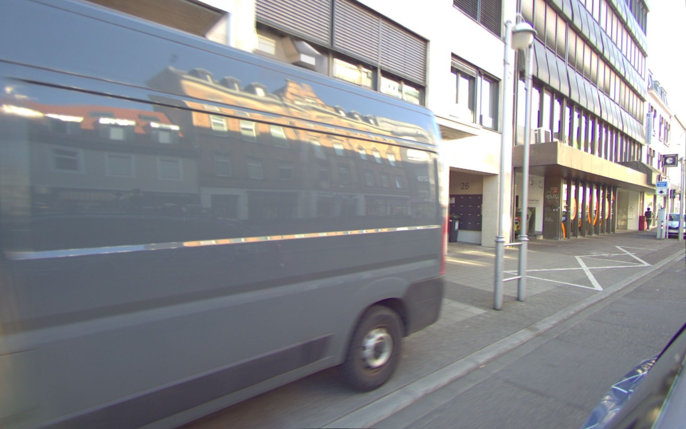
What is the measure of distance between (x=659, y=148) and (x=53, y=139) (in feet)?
137

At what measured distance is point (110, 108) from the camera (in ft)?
5.32

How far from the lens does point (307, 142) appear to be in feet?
7.71

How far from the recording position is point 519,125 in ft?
44.4

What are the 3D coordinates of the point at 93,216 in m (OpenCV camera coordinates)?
(-1.08, 0.03, 1.57)

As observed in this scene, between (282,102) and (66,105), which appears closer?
(66,105)

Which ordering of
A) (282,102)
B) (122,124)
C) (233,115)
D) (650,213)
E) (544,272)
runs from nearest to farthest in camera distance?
1. (122,124)
2. (233,115)
3. (282,102)
4. (544,272)
5. (650,213)

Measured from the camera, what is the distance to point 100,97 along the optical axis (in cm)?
161

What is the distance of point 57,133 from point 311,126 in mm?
1355

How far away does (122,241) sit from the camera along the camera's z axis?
1.64m

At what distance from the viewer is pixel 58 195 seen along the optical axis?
4.90ft

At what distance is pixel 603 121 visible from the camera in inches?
826

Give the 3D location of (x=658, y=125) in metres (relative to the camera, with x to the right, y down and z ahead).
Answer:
(27.79, -7.07, 30.83)

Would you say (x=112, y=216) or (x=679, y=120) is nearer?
(x=112, y=216)

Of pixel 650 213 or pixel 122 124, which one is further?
pixel 650 213

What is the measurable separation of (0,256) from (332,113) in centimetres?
190

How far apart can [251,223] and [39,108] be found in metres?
1.06

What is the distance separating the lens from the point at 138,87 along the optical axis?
1.72m

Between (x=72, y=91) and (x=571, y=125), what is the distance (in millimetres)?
20477

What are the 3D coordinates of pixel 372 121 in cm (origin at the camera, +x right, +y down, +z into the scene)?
(27, -67, 279)

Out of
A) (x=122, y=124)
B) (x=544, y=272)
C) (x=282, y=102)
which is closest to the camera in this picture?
(x=122, y=124)

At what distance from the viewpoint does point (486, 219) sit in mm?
13084

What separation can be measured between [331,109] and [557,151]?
40.6 feet
